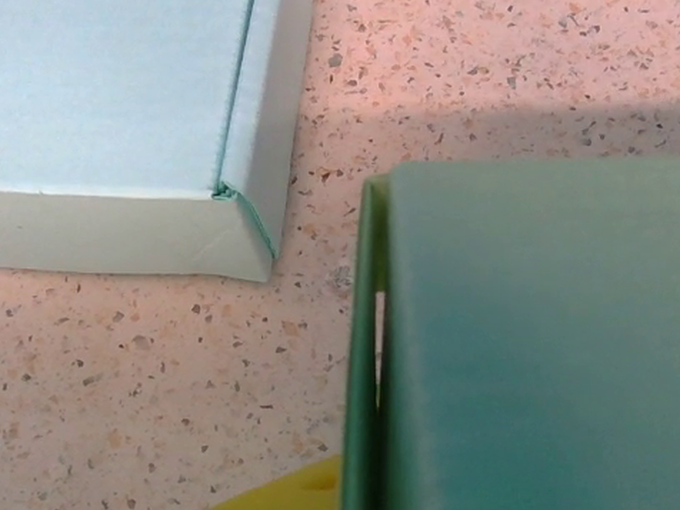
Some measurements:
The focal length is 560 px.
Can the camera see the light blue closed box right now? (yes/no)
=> Yes
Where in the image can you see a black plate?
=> There isn't a black plate in this view.
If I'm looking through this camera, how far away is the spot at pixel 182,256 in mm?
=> 143 millimetres
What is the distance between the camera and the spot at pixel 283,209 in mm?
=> 156 millimetres
